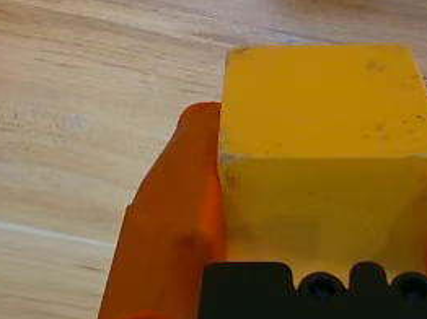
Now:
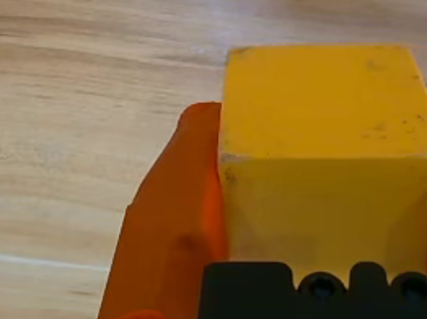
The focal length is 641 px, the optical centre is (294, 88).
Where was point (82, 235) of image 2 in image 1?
[95, 209]
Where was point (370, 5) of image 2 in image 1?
out of view
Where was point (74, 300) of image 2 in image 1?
[80, 274]
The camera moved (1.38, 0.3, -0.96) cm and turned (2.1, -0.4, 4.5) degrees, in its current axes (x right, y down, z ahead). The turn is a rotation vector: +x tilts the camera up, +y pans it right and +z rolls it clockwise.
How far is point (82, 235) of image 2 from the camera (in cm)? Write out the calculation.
Same point in image 1: (95, 209)
Lens distortion: small
Without the rotation = (95, 209) rotated by (-2.1, 0.4, -4.5) degrees = (109, 248)
Shift in x = 109 − 82 = 27 px
Pixels from centre = 109 − 294 = -185 px
Depth = (focal length × move right − pixels from centre × move ahead) ÷ shift = (641 × 1.38 − (-185) × (-0.96)) ÷ 27 = (884.58 − 177.6) ÷ 27 = 706.98 ÷ 27 = 26.2 cm
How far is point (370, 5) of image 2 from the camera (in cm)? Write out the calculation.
Same point in image 1: out of view, so can't triangulate
Depth by eye ≈ 21.4 cm
